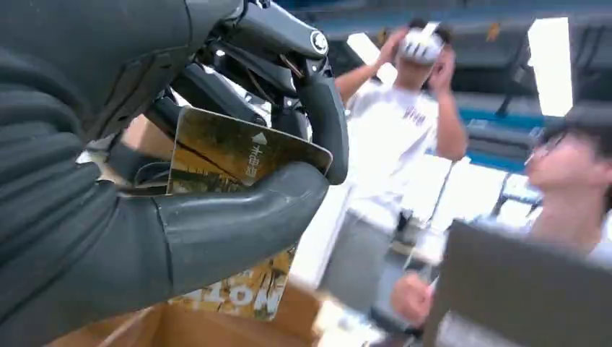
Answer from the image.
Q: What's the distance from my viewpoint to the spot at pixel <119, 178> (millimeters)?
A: Close to 1070 millimeters.
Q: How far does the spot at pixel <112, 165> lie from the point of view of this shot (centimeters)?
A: 111.1 centimeters from the camera.
